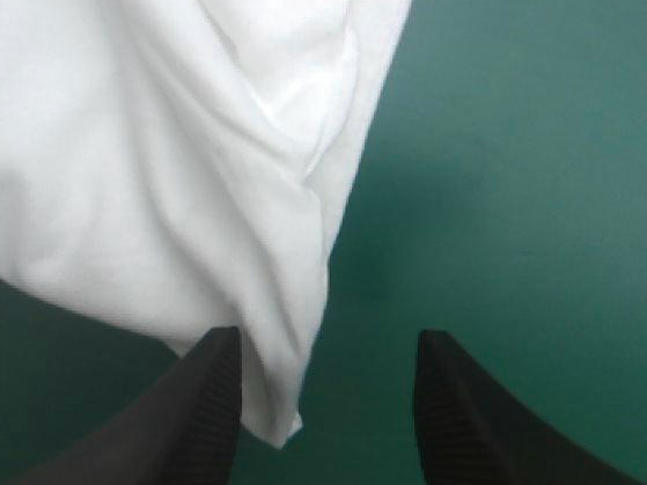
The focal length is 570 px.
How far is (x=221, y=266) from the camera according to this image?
130 mm

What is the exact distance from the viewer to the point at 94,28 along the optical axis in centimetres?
12.3

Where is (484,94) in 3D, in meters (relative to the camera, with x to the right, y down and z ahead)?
(0.039, -0.036, 0.138)

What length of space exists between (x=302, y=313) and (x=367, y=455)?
2.46 inches

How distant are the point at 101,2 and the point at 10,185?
0.148ft

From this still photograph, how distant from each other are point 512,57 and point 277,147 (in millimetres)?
62

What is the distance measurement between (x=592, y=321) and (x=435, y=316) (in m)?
0.044

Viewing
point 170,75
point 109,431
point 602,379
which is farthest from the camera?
point 602,379

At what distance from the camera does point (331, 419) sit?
0.539 ft

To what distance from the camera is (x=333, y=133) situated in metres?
0.129

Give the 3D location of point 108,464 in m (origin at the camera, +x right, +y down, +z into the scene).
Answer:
(-0.026, 0.027, 0.072)

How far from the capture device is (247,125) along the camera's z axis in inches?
4.64

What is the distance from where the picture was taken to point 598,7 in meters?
0.134

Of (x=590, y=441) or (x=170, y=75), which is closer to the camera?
(x=170, y=75)

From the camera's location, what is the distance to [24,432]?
0.520 feet

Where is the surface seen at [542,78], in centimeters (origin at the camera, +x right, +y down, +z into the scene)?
(5.3, -4.0, 13.8)

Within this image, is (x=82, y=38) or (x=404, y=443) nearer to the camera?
(x=82, y=38)

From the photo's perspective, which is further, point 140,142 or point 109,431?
point 140,142

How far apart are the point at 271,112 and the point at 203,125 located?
0.015 m

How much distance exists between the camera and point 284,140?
120 millimetres

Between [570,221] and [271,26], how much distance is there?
0.091m

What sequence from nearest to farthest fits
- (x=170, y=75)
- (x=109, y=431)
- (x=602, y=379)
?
1. (x=109, y=431)
2. (x=170, y=75)
3. (x=602, y=379)

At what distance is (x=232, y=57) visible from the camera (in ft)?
0.392
